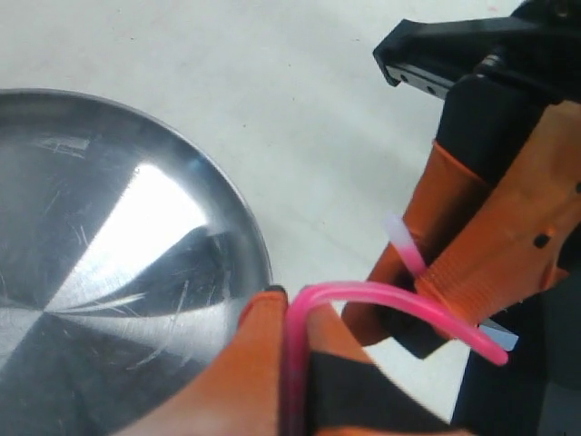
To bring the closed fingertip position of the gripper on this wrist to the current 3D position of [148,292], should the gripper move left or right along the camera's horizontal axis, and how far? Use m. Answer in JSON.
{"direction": "left", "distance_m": 0.086}

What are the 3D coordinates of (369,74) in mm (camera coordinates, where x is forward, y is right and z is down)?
(382, 69, -105)

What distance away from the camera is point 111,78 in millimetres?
300

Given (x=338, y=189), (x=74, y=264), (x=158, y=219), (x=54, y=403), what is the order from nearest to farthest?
(x=54, y=403)
(x=74, y=264)
(x=158, y=219)
(x=338, y=189)

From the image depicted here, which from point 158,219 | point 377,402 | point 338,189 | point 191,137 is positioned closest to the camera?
point 377,402

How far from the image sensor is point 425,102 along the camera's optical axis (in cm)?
39.4

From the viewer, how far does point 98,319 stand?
0.26 metres

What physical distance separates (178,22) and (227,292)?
0.20 m

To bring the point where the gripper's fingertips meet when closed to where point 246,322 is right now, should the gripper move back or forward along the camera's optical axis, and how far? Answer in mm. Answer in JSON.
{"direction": "back", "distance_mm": 26}

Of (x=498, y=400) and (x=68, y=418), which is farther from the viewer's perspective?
(x=498, y=400)

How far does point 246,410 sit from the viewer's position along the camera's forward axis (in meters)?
0.06

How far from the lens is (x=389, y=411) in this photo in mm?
65

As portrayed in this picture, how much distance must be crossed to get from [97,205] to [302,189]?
138 millimetres

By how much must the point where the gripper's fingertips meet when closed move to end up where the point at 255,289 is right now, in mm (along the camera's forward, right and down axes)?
(164, -23, 27)

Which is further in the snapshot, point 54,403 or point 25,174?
point 25,174

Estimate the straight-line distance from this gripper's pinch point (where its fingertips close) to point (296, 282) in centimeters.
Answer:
18.7

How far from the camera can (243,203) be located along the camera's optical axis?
0.29m

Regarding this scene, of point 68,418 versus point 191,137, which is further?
point 191,137

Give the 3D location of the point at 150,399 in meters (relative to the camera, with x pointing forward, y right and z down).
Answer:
(0.254, -0.078, 0.114)

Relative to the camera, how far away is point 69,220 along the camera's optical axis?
26.5 centimetres

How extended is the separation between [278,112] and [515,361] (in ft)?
1.18

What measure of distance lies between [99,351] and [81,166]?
0.358ft

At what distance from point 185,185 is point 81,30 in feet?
0.42

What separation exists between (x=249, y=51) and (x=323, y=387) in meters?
0.31

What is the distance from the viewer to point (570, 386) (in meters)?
0.44

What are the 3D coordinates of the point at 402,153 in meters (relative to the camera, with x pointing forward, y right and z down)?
(0.369, 0.094, -0.037)

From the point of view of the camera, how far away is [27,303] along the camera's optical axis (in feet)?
0.81
